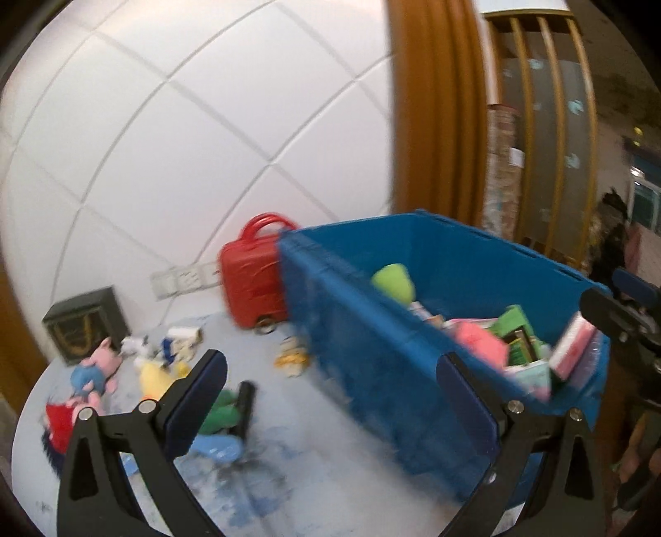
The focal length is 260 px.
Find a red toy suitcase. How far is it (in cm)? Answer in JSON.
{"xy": [252, 277], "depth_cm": 60.0}
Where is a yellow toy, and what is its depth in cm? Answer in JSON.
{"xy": [155, 378], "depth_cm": 32.3}
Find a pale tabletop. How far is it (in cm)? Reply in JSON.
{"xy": [310, 467], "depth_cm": 34.1}
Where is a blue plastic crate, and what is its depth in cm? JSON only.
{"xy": [372, 351], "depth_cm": 27.2}
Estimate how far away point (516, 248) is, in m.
0.426
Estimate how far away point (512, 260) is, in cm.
43.9
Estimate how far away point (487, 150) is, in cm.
84.0
